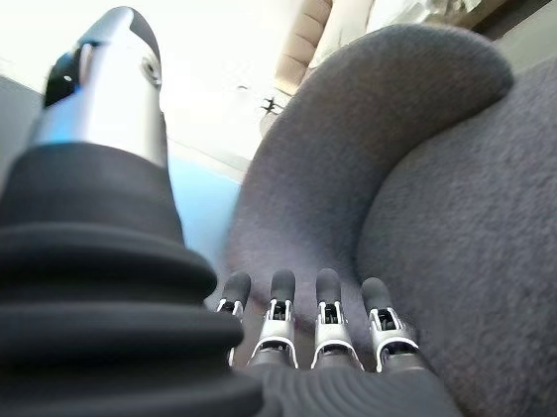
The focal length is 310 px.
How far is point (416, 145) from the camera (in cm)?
77.7
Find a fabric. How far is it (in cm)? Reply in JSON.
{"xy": [497, 235], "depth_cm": 44.8}
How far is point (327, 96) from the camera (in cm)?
79.0
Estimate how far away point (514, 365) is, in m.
0.368
